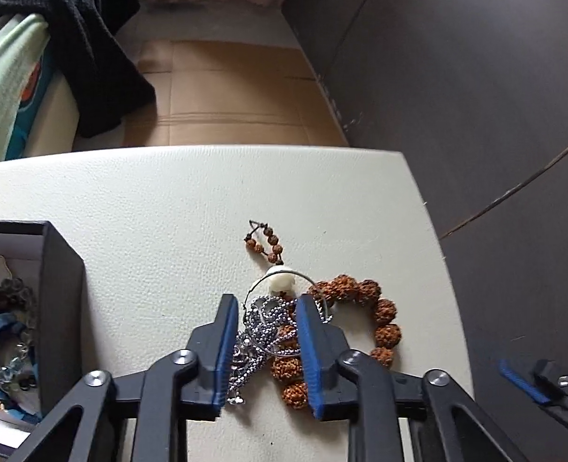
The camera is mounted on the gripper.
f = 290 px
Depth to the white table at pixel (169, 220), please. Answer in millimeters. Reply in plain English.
The depth of the white table at pixel (169, 220) is 177 mm.
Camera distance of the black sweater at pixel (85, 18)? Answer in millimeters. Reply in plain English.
The estimated depth of the black sweater at pixel (85, 18) from the camera is 356 mm.
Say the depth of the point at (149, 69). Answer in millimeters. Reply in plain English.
The distance between the lens and the point at (149, 69) is 810 mm.
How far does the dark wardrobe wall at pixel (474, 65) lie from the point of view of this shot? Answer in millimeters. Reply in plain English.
The camera depth at the dark wardrobe wall at pixel (474, 65) is 439 mm.
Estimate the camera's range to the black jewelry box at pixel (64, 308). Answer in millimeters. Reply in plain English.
The distance from the camera to the black jewelry box at pixel (64, 308) is 110 mm.
